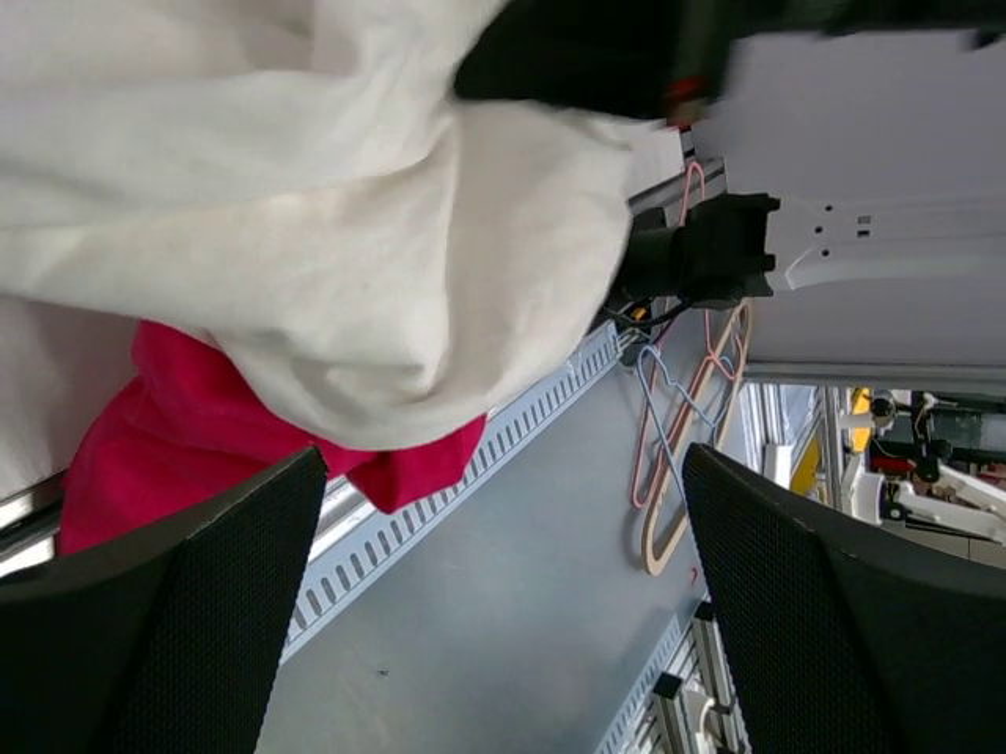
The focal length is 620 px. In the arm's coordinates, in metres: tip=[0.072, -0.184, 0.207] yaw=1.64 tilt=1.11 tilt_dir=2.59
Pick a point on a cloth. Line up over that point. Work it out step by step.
Cloth: pixel (186, 432)
Where the gripper would land: (275, 421)
Gap right in the picture ≈ -0.024 m
Gap up in the picture ≈ -0.002 m
Picture right, in the arm's axes = (cos(yaw), sin(yaw)) = (cos(1.64), sin(1.64)) = (-0.069, 0.998)
Picture up, in the arm's axes = (-sin(yaw), cos(yaw)) = (-0.998, -0.069)
Move = gap right × picture right + gap up × picture up = -0.024 × (-0.069, 0.998) + (-0.002) × (-0.998, -0.069) = (0.004, -0.024) m
New position = tip + move = (0.072, -0.184) + (0.004, -0.024) = (0.076, -0.208) m
Distance to move = √(0.004² + (-0.024)²) = 0.024 m
Lined up to begin with (within 0.02 m)? 0.024 ≥ 0.02, so no
